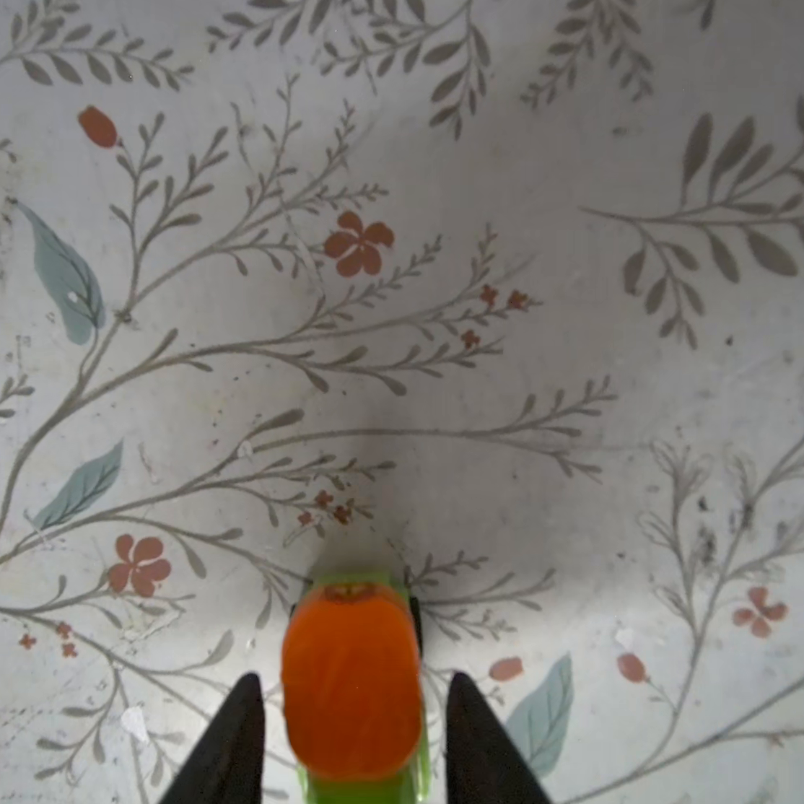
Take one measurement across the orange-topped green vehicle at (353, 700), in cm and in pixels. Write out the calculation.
True size ~ 2.4 cm
Opposite edges: (283, 707), (422, 695)
Size in pixels = sqrt((422 - 283)**2 + (707 - 695)**2) = 140 px
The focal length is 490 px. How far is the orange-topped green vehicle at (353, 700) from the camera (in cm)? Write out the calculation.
Distance = focal length * true size / size in pixels = 490 * 2.4 / 140 = 8.4 cm
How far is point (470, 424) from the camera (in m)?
0.115
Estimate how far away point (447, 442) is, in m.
0.116
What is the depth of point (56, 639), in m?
0.123
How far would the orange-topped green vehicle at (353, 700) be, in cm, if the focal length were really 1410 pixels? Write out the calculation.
Distance = focal length * true size / size in pixels = 1410 * 2.4 / 140 = 24.2 cm
